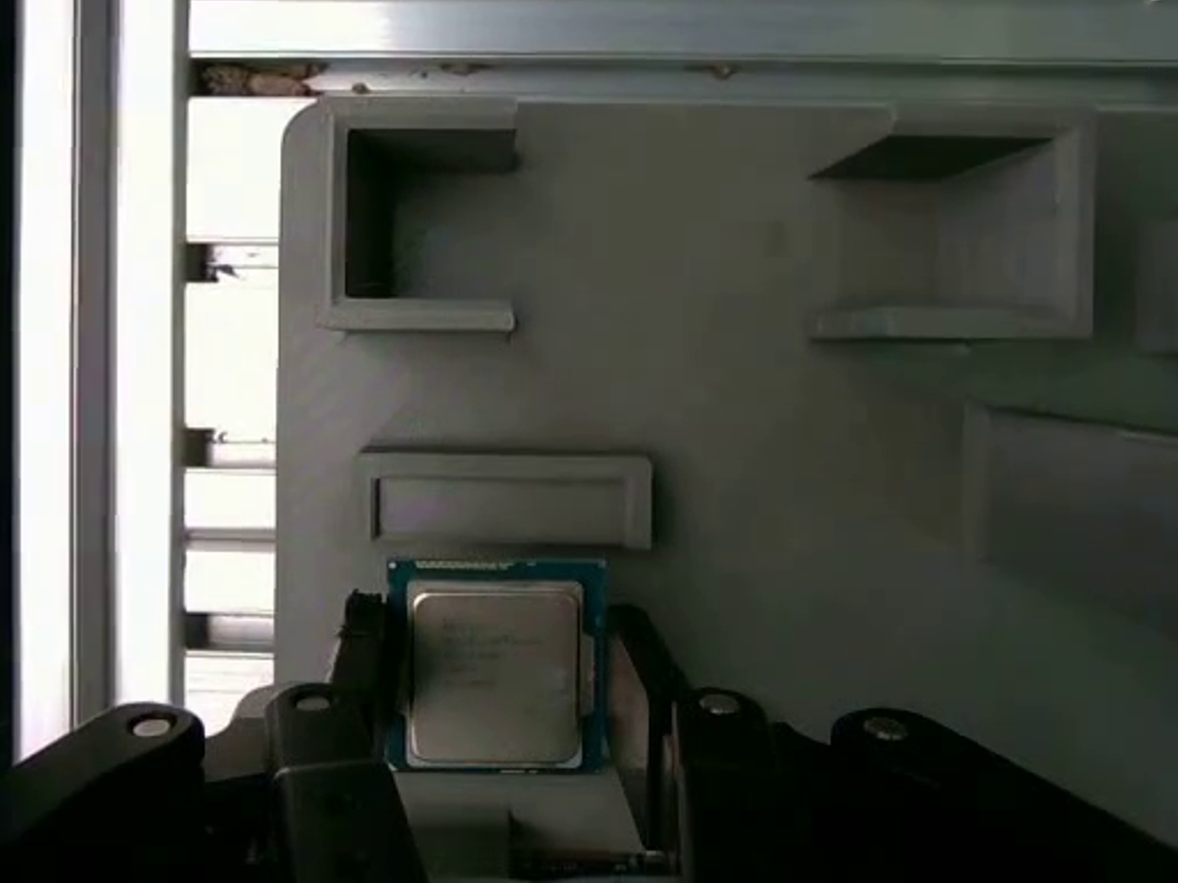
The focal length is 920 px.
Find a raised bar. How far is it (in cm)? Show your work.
Pixel: (507, 500)
Edge pixels: (359, 496), (651, 501)
Apparent size = √((651 − 359)² + (501 − 496)²) = 292 px
Real size ≈ 5.6 cm
Distance = focal length × real size / apparent size = 920 × 5.6 / 292 = 17.6 cm
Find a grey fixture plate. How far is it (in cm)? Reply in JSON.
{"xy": [762, 403], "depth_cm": 18.6}
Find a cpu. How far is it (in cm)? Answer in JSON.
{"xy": [491, 672], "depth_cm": 15.5}
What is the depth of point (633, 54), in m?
0.193
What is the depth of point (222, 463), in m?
0.198
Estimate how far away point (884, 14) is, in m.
0.191
